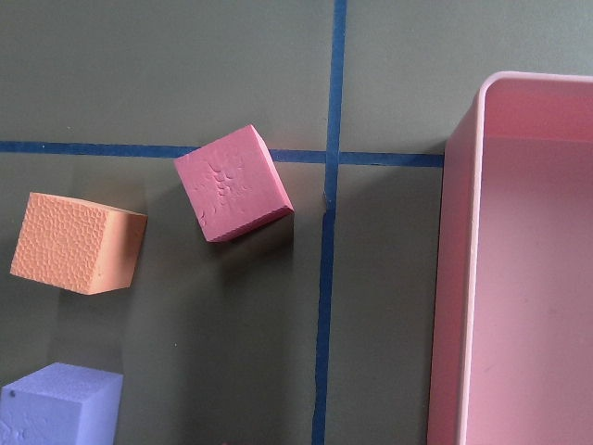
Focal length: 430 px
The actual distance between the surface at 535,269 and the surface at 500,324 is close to 5.0 cm.
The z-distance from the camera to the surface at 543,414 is 32.1 cm.
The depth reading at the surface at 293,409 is 33.9 cm.
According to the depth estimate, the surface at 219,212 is 29.2 cm from the camera.
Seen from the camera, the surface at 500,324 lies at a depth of 32.7 cm.
